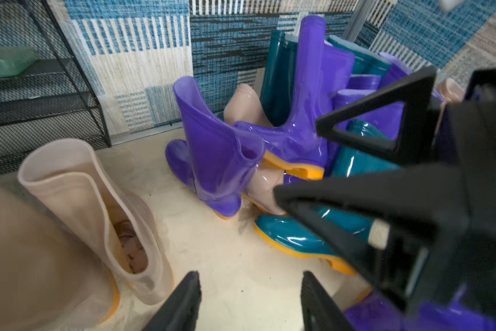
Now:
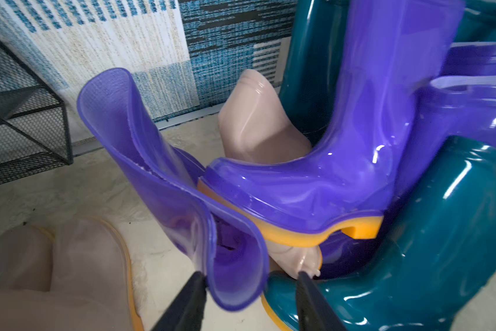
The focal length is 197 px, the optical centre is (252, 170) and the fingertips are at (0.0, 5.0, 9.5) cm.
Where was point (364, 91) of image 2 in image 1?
[306, 94]
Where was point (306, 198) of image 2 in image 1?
[281, 141]
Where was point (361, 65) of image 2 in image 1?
[304, 81]
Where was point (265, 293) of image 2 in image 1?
[257, 223]
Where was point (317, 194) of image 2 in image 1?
[286, 141]
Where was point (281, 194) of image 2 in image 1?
[269, 137]
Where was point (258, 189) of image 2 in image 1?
[258, 133]
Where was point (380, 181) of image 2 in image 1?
[317, 141]
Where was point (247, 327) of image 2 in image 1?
[244, 258]
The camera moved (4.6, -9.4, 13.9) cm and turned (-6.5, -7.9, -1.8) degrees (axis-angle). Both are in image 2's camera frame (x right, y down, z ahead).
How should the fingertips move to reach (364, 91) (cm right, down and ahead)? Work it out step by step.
In image 1: (306, 94)
Lens distortion: small, but non-square pixels can throw off triangulation
Depth ≈ 18.7 cm
Right of the camera ≈ 10.7 cm
Down from the camera ≈ -7.0 cm
From the fingertips = (right, down, depth) - fingertips = (10.7, -7.0, 18.7) - (0.0, 5.0, 9.5) = (10.7, -12.0, 9.2) cm
Between the fingers? no
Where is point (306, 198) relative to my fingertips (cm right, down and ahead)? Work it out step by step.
In image 1: (281, 141)
Lens distortion: small
Without the rotation = (281, 141) rotated by (6.5, 7.9, 1.8) degrees = (312, 118)
Parallax in y = 118 - 198 = -80 px
Pixels from centre = 118 - 170 = -52 px
Depth = (focal length × move down - pixels from centre × move ahead) / parallax = (197 × (-9.4) - (-52) × 13.9) / (-80) = (-1851.8 - (-722.8)) / (-80) = -1129 / (-80) = 14.1 cm
Right of the camera = (x - centre x) × depth / focal length = (306 - 252) × 14.1 / 197 = 3.9 cm
Down from the camera = (y - centre y) × depth / focal length = (198 - 170) × 14.1 / 197 = 2.0 cm
From the fingertips = (right, down, depth) - fingertips = (3.9, 2.0, 14.1) - (0.0, 5.0, 9.5) = (3.9, -3.0, 4.6) cm
Between the fingers? no
